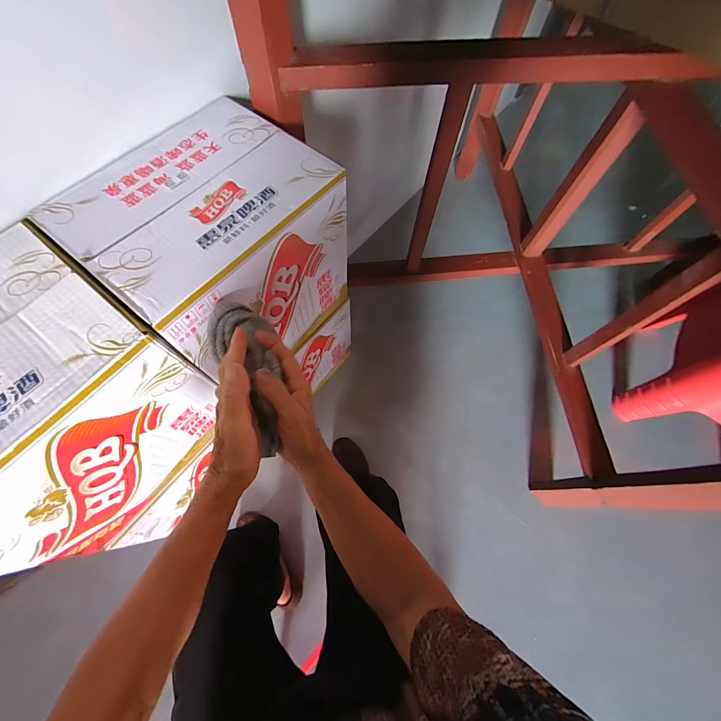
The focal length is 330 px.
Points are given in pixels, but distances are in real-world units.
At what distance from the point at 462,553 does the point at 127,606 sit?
740mm

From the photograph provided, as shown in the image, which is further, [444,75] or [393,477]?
[393,477]

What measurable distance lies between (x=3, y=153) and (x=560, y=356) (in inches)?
36.20

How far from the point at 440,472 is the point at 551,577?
0.339 metres

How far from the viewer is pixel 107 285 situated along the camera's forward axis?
1.112ft

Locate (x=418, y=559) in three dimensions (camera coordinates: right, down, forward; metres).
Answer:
(0.063, 0.215, 0.355)

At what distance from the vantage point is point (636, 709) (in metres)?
0.630

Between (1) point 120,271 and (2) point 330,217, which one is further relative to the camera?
(2) point 330,217

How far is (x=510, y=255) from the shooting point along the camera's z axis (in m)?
0.856

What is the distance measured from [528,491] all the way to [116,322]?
0.910 metres

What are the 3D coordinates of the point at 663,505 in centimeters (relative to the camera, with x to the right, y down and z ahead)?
(47.6, 22.8, 51.5)

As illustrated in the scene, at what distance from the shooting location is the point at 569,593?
750 mm

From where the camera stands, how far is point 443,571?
0.758 metres

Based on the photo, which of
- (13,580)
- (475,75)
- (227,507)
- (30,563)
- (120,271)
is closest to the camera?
(227,507)

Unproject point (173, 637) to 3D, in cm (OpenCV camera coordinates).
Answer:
(-14.5, 21.5, 25.4)

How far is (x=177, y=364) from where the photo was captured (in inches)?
15.17

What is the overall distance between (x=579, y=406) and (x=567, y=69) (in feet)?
1.841

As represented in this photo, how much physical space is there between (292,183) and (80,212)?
0.243 meters

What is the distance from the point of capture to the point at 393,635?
1.088 feet

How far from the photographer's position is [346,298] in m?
0.672

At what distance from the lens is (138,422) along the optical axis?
0.392m

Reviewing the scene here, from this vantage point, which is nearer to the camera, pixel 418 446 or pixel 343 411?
pixel 418 446

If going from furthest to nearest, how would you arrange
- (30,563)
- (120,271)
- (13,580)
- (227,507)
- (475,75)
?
1. (13,580)
2. (475,75)
3. (30,563)
4. (120,271)
5. (227,507)
